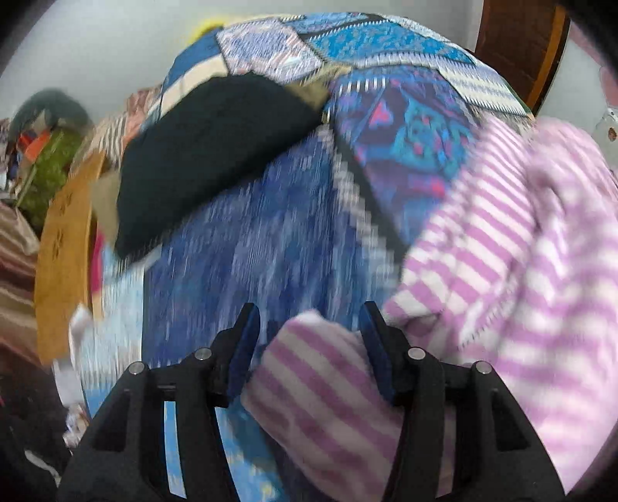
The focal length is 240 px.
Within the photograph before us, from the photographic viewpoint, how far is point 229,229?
7.31 inches

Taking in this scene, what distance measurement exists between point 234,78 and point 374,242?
0.29 metres

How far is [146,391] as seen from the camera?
0.05 m

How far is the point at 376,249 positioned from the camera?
0.13 m

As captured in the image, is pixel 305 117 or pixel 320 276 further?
pixel 305 117

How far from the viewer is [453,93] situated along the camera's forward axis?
0.21 m

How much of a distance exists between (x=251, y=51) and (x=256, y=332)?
1.695 ft

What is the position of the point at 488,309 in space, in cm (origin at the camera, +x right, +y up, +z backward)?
(9.6, -3.3, -9.9)

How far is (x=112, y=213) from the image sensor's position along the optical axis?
0.733 feet

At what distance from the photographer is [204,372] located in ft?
0.21

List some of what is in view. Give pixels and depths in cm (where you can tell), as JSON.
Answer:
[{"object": "wooden door", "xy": [522, 46]}, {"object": "pants", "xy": [321, 379], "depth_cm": 10.0}, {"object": "blue patterned bedspread", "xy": [270, 232], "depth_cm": 17.7}, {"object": "black folded garment", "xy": [209, 155], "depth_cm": 19.5}, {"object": "wooden board", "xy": [66, 263]}]

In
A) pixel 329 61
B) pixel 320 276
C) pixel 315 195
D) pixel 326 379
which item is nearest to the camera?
pixel 326 379

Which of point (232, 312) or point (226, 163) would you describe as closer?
point (232, 312)

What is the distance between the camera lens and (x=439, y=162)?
164 mm

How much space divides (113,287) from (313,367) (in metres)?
0.26

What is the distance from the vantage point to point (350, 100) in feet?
0.62

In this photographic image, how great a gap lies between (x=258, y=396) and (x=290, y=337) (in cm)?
3.8

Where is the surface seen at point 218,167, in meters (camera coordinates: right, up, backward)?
(-0.081, 0.072, -0.191)
